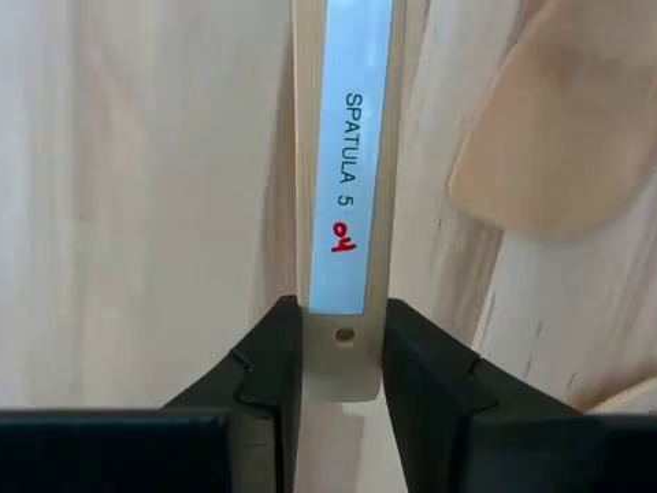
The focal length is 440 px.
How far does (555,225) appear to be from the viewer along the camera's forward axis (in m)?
0.163

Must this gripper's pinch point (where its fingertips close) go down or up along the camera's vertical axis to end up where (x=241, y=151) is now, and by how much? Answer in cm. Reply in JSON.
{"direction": "up", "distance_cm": 5.3}

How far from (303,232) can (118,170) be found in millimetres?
97

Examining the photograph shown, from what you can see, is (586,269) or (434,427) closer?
(434,427)

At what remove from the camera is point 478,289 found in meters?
0.169

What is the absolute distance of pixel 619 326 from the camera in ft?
0.571

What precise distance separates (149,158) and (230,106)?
0.113 ft

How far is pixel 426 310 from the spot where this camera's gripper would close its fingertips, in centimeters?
7.0

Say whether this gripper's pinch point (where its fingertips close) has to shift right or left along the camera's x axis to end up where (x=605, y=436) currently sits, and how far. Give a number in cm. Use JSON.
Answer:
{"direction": "right", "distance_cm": 2.0}

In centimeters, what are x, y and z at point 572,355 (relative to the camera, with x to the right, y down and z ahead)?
(9.5, 4.2, 17.7)

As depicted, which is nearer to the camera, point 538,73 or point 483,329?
point 538,73

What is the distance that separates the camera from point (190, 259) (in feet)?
0.539

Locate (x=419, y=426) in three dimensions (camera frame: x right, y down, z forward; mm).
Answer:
(16, 32, 79)

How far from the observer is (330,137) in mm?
86

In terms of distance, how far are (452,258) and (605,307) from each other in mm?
62

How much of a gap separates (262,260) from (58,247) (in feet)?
0.257

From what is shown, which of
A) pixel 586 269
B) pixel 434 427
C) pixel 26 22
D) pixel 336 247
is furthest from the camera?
pixel 586 269

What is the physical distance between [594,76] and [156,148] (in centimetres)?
14.8

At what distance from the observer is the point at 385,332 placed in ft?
0.314

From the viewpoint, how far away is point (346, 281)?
0.094 meters

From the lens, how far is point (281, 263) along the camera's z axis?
16.5 cm

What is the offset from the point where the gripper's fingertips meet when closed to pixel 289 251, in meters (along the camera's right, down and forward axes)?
(-0.018, -0.018, 0.054)

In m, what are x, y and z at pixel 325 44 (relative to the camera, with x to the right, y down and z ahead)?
(-0.001, -0.037, 0.081)

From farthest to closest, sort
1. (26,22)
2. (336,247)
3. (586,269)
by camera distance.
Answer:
(586,269) → (26,22) → (336,247)

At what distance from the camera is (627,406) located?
0.587ft

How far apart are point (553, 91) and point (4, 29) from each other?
0.184m

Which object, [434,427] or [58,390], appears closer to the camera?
[434,427]
